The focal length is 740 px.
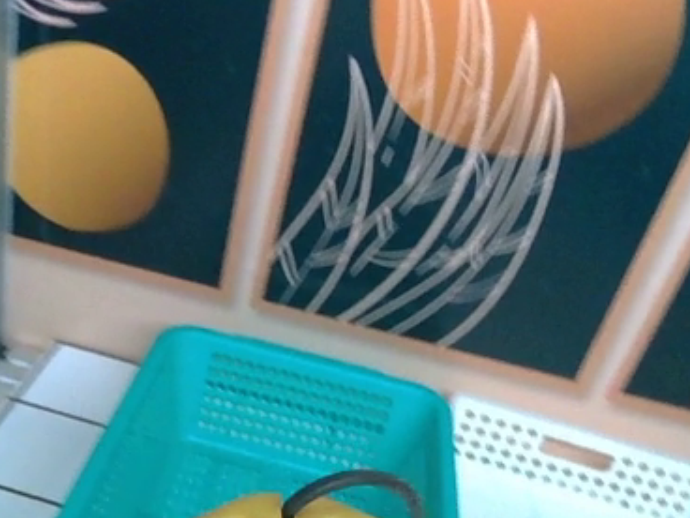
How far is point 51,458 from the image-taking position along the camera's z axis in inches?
24.35

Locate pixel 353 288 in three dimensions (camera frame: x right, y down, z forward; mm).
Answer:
(7, 27, 699)

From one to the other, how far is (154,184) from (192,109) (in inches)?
3.23

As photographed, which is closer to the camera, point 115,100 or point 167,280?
point 115,100

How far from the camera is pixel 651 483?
0.71 metres

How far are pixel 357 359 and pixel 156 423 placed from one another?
0.21 m

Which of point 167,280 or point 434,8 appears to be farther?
point 167,280

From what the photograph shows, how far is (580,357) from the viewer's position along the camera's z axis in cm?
71.1

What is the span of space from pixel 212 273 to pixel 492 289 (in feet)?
0.85

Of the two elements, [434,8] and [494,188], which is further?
[494,188]

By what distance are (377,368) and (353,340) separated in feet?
0.13

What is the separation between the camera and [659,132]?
612mm

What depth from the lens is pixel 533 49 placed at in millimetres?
590

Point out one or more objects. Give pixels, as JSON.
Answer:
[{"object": "dark cable", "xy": [355, 477]}]

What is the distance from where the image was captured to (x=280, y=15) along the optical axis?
1.944 feet

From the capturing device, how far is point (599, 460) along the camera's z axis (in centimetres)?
71.0

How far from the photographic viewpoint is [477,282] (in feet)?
2.25

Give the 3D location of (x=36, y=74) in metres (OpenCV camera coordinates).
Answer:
(-0.271, -0.163, 0.629)
